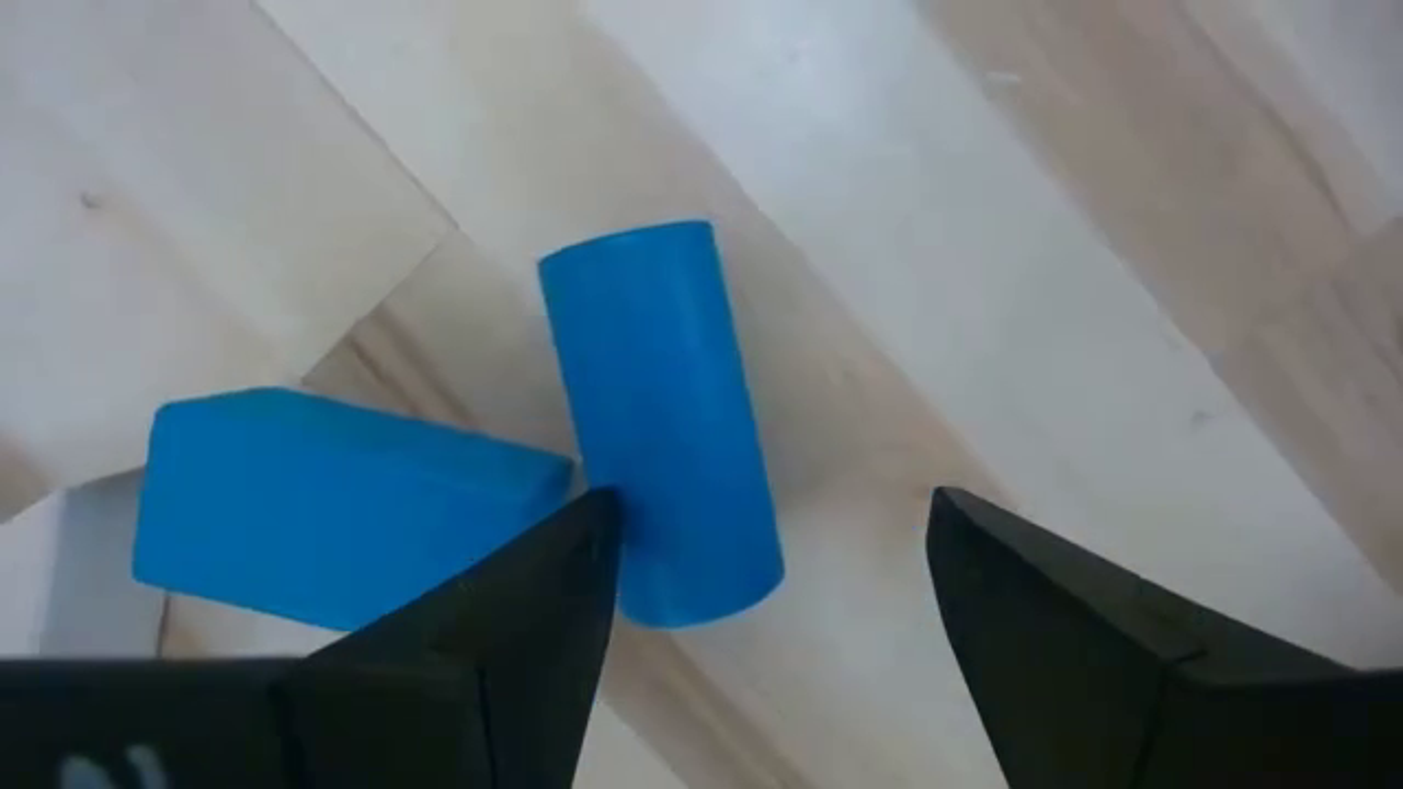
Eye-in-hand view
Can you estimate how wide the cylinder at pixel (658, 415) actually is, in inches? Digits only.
1.1

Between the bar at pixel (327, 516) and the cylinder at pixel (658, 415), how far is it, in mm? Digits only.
54

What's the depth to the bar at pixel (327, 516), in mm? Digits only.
111

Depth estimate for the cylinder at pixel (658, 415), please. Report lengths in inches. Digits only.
4.3

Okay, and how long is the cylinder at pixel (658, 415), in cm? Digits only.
6.1

